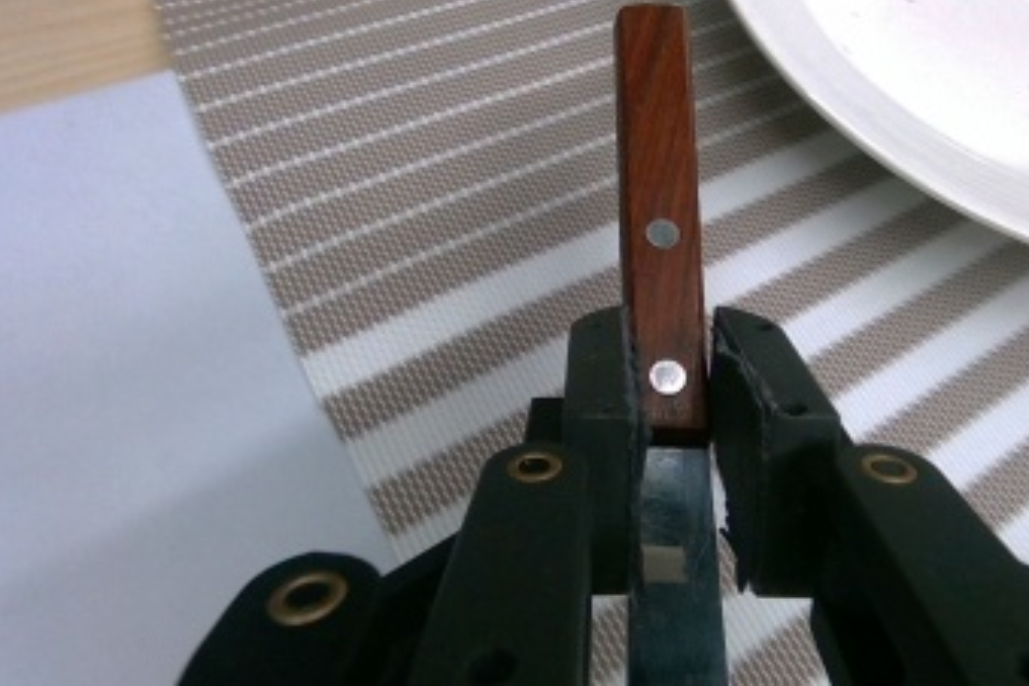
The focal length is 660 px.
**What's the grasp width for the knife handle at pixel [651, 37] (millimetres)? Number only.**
12

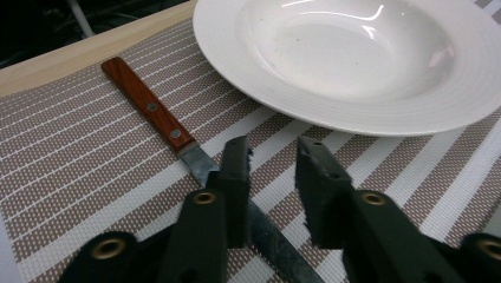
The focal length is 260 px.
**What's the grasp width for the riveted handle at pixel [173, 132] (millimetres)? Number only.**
14

